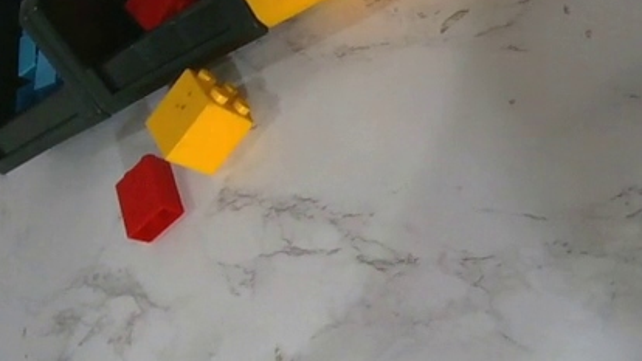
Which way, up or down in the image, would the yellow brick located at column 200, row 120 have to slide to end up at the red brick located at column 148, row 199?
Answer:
Down
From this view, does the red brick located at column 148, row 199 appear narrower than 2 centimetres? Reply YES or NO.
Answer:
NO
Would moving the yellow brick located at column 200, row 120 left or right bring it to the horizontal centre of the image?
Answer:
Right
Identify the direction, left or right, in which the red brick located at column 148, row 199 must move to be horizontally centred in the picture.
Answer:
Right
